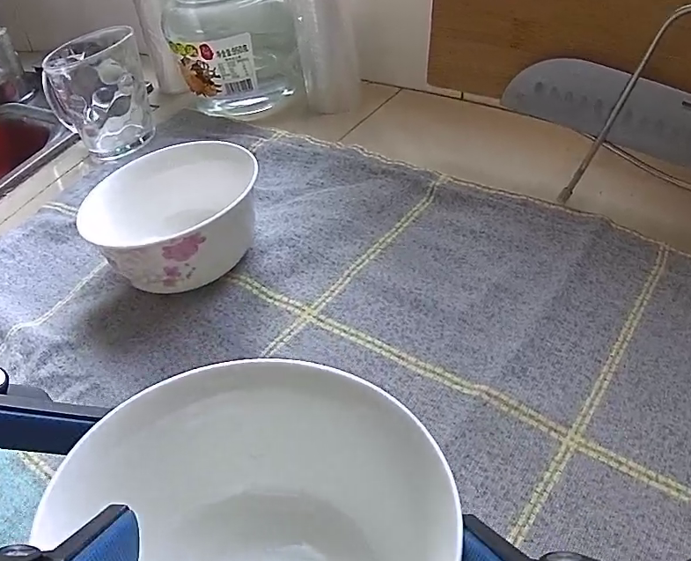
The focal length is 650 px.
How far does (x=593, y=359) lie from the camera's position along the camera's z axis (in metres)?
0.312

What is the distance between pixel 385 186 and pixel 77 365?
22.3 centimetres

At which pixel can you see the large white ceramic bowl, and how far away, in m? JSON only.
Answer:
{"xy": [262, 524], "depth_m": 0.152}

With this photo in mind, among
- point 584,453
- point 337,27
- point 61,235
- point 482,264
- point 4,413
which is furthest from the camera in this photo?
point 337,27

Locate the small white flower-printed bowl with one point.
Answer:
(170, 214)

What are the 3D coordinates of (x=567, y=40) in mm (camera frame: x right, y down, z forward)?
(138, -152, 374)

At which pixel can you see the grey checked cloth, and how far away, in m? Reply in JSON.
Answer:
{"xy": [491, 328], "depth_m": 0.334}

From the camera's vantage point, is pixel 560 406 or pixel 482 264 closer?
pixel 560 406

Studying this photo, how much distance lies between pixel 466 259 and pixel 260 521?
252 millimetres

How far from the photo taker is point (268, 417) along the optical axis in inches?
6.22

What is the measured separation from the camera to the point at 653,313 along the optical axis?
332 millimetres

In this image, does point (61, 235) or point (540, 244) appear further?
point (61, 235)

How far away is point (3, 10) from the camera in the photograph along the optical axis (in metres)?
0.811

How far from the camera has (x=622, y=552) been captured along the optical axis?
23.5 cm

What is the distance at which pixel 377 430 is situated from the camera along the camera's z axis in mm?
148

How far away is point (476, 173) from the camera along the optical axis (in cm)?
44.5

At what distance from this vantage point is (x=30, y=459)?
0.300m

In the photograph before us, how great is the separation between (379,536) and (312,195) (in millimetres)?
315

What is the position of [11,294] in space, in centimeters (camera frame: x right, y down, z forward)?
(-22.4, 0.5, 40.2)
